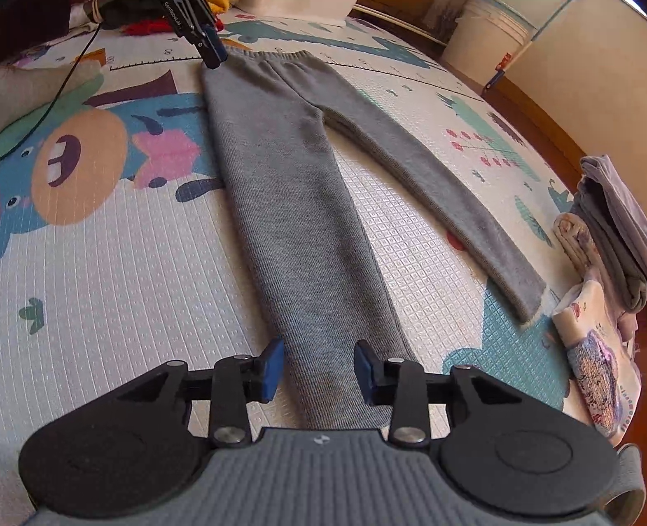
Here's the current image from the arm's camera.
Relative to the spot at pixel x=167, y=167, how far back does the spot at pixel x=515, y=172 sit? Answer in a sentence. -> I'd say 11.3 inches.
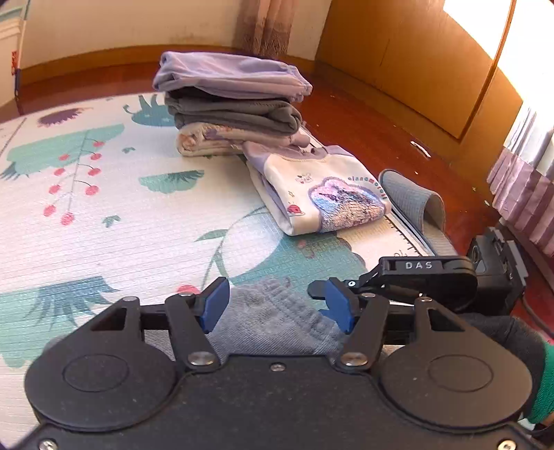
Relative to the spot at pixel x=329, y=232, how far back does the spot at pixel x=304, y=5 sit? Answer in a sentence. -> I'd say 29.3 inches.
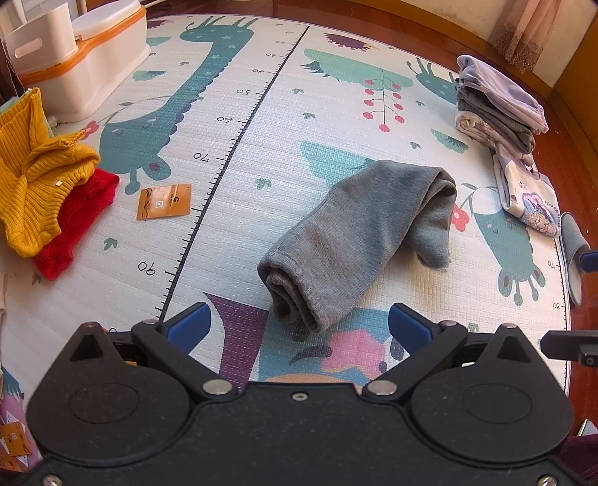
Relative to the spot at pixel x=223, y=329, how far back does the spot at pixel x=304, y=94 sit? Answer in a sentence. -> I'd say 8.9 inches.
